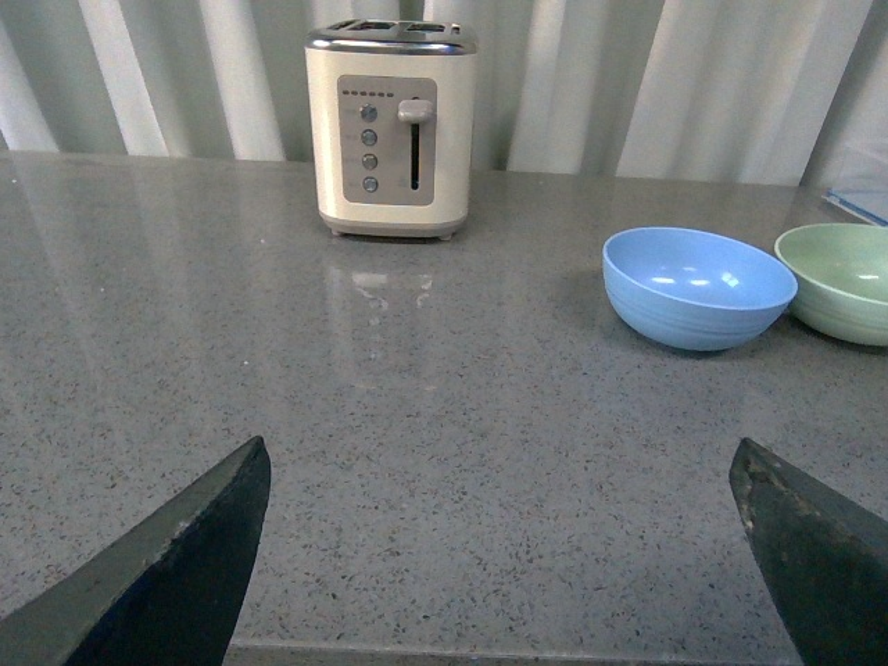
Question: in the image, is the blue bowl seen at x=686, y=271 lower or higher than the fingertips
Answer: higher

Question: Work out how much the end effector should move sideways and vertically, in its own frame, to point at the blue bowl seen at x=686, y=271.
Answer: right: 19 centimeters / down: 11 centimeters

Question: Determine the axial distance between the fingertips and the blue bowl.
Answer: 35 centimeters

